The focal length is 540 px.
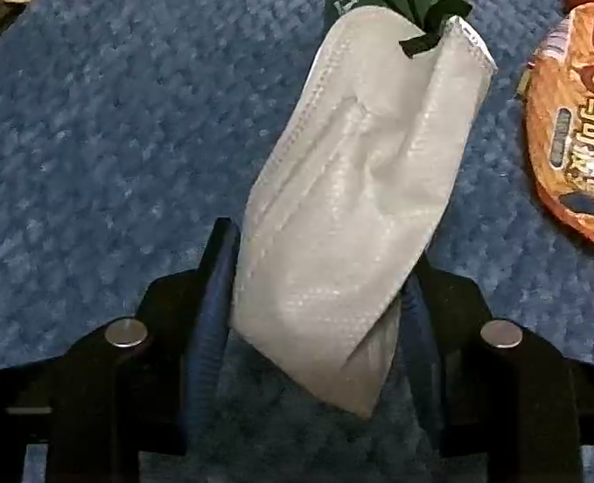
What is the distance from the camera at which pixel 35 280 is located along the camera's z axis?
176 millimetres

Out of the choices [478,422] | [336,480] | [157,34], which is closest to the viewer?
[478,422]

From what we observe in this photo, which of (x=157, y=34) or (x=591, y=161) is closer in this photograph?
(x=591, y=161)

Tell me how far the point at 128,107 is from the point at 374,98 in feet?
0.49

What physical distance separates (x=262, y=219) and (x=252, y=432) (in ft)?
0.25

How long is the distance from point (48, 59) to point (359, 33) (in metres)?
0.19

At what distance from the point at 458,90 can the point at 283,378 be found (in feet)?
0.34

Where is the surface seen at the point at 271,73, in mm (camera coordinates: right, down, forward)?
(-12, -78, 245)

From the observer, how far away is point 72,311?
170 millimetres

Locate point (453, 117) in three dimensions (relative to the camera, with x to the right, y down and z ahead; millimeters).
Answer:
(32, -24, 105)

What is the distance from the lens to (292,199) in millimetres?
107

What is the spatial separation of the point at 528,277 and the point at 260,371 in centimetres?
10.3

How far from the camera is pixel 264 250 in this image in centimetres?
10.7

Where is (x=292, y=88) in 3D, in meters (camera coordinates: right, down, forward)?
(-0.002, -0.069, 0.240)

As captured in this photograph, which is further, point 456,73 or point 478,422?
point 456,73

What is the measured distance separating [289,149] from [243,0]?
0.20 meters

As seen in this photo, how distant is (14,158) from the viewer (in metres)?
0.20

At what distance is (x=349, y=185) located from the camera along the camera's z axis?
104mm

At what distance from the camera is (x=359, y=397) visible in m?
0.10

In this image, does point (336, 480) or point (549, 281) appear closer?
point (336, 480)

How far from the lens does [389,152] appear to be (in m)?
0.11

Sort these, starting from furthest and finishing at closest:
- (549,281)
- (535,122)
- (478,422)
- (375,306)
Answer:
(535,122), (549,281), (375,306), (478,422)

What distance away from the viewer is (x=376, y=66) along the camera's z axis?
11.6 centimetres
